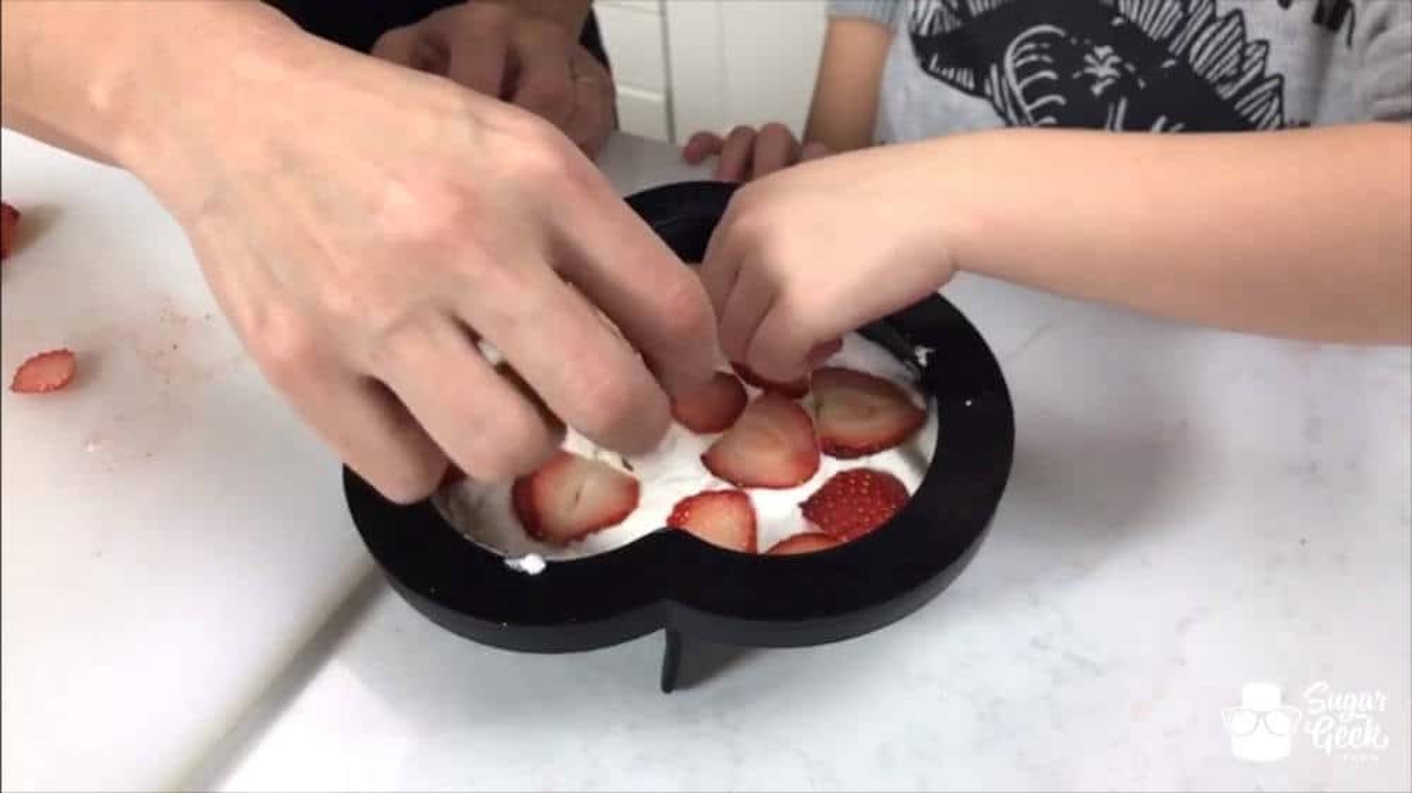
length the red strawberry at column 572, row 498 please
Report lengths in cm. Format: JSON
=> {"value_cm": 3.7}
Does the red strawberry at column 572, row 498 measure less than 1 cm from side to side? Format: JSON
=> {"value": false}
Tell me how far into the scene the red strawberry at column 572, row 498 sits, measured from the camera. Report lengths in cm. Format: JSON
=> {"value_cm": 58.8}
